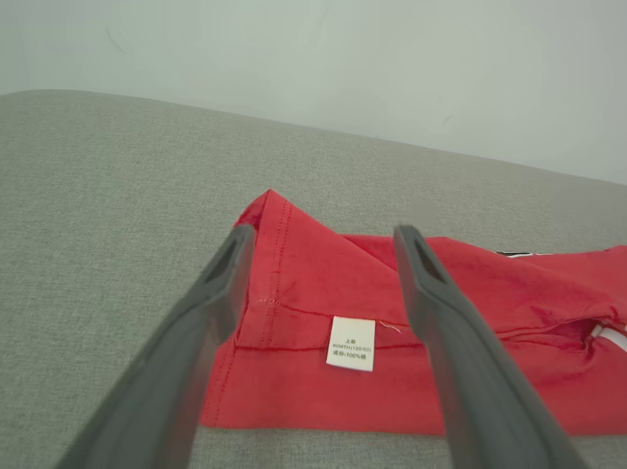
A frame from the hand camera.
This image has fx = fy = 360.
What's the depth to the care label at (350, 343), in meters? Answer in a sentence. Seen from the camera, the care label at (350, 343) lies at a depth of 0.193 m.
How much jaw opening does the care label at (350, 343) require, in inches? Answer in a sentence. The care label at (350, 343) is roughly 1.0 in across.
